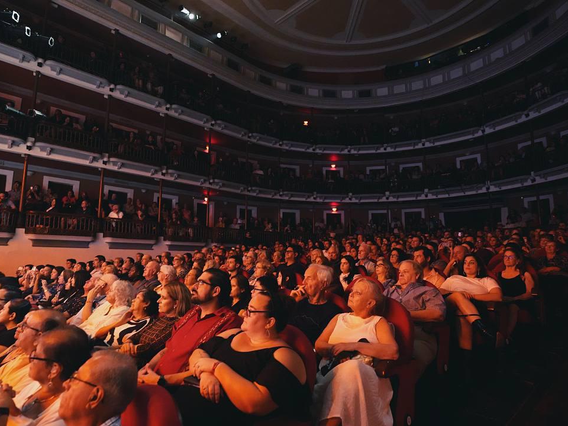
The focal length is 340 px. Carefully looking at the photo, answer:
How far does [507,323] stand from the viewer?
13.5ft

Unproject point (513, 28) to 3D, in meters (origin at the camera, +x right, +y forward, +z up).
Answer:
(10.59, 16.43, 8.56)

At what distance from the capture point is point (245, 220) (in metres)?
15.9

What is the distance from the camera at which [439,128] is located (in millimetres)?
17755

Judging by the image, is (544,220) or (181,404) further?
(544,220)

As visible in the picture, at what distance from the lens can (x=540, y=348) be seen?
4.19m

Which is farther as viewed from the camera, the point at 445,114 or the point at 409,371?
the point at 445,114

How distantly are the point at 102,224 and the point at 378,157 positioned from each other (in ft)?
49.7

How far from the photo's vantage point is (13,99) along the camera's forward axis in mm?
11285

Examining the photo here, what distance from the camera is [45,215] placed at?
10103 millimetres

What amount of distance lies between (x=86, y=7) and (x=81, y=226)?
743 cm

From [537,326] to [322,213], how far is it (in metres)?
16.3

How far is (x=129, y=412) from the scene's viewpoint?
4.49ft

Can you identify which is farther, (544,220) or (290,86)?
(290,86)

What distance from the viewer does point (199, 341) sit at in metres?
2.36

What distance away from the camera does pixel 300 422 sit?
1.85 m

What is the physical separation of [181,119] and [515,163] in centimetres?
1419

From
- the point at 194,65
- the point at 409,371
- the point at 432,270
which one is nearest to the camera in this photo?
the point at 409,371

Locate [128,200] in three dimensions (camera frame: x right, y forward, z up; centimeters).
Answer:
(-631, 1365, 51)

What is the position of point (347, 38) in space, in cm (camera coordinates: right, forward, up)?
(347, 1913, 959)

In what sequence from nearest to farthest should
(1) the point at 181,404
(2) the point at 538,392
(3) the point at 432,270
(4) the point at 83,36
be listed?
(1) the point at 181,404
(2) the point at 538,392
(3) the point at 432,270
(4) the point at 83,36

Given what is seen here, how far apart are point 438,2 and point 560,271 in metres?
15.8

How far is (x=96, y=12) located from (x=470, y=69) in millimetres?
17216
